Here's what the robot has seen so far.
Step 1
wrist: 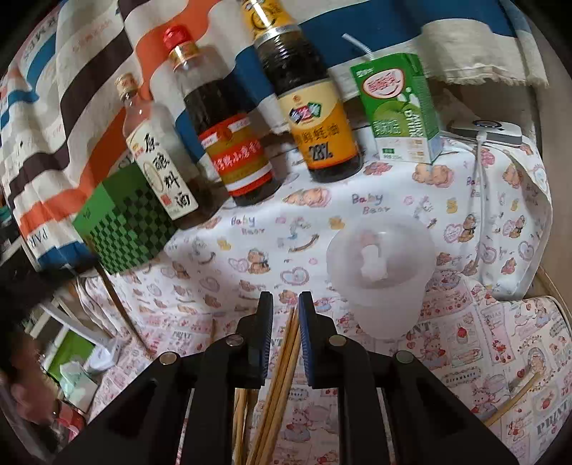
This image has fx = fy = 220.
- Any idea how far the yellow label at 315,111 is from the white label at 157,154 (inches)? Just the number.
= 7.7
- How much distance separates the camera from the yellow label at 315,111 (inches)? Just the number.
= 6.8
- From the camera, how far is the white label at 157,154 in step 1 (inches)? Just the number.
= 9.0
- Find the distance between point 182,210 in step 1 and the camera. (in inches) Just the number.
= 10.8
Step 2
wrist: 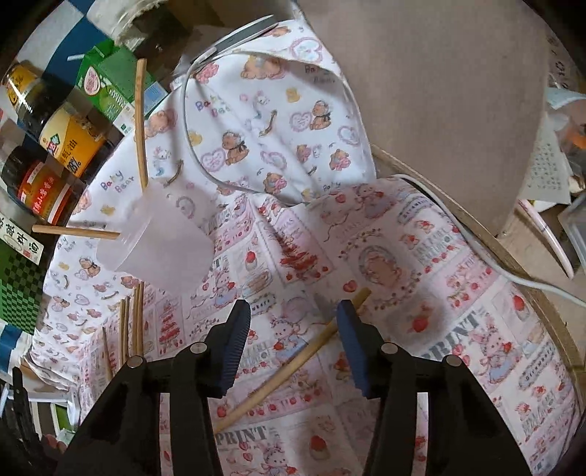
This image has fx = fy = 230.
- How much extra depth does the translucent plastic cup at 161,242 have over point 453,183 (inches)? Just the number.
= 1.1
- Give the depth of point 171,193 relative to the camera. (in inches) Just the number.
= 8.8
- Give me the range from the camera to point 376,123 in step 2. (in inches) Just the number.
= 7.5
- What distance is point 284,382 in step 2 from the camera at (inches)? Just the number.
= 5.4
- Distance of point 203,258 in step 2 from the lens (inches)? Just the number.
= 8.5
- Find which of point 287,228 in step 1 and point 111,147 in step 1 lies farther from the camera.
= point 111,147 in step 1
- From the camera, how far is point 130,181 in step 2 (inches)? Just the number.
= 7.3
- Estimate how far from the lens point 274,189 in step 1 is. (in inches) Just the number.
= 10.2
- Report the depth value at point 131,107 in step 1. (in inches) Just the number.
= 7.9
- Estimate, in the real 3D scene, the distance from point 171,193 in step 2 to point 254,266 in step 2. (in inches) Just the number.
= 5.2
